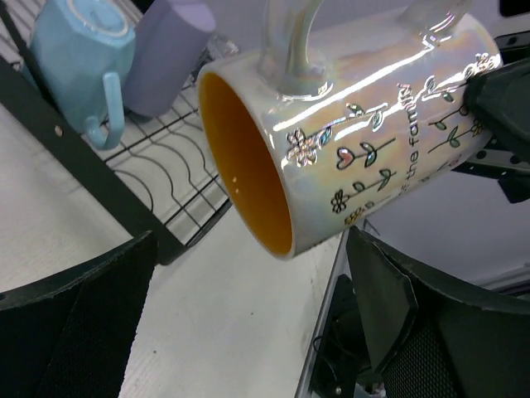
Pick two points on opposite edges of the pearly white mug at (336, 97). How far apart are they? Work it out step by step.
True size ≈ 12.7 cm
Opposite edges: (216, 166), (474, 19)
Size in pixels = √((474 − 216)² + (166 − 19)²) = 297 px
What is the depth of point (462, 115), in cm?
12.7
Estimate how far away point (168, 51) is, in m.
0.326
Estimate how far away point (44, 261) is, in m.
0.275
